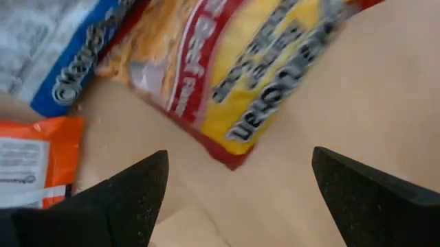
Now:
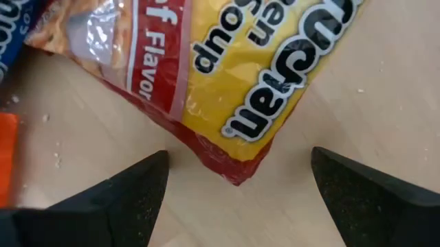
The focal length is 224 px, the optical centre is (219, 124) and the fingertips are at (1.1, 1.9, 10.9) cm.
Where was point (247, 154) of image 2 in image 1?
[240, 151]
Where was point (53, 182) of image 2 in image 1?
[102, 165]
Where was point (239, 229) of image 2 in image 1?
[233, 201]
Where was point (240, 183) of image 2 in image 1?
[235, 169]
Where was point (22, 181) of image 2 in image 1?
[80, 163]
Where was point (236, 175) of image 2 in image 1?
[232, 164]
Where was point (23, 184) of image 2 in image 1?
[81, 165]
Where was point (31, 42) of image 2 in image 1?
[100, 73]
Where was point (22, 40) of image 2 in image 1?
[93, 71]
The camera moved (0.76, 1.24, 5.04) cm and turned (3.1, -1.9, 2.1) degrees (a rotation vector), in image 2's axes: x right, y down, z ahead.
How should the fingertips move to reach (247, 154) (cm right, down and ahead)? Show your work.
In image 1: (240, 151)
Lens distortion: small, but the point shifts too little to triangulate reliably
Depth ≈ 8.8 cm
Right of the camera = (x - centre x) × depth / focal length = (247 - 219) × 8.8 / 224 = 1.1 cm
Down from the camera = (y - centre y) × depth / focal length = (154 - 124) × 8.8 / 224 = 1.2 cm
From the fingertips = (right, down, depth) - fingertips = (1.1, 1.2, 8.8) - (1.1, 1.9, 10.9) = (0.0, -0.7, -2.1) cm
Between the fingers? maybe
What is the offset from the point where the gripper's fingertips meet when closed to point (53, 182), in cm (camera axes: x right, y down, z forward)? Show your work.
In image 1: (102, 165)
Lens distortion: small
Corrected for the turn = (102, 165) rotated by (-3.1, 1.9, -2.1) degrees = (112, 181)
Parallax in x = 112 - 53 = 59 px
Pixels from centre = 112 - 219 = -107 px
Depth = (focal length × move right - pixels from centre × move ahead) / parallax = (224 × 0.76 - (-107) × 5.04) / 59 = (170.24 - (-539.28)) / 59 = 709.52 / 59 = 12.0 cm
Right of the camera = (x - centre x) × depth / focal length = (53 - 219) × 12.0 / 224 = -8.9 cm
Down from the camera = (y - centre y) × depth / focal length = (182 - 124) × 12.0 / 224 = 3.1 cm
From the fingertips = (right, down, depth) - fingertips = (-8.9, 3.1, 12.0) - (1.1, 1.9, 10.9) = (-10.0, 1.2, 1.1) cm
Between the fingers? no
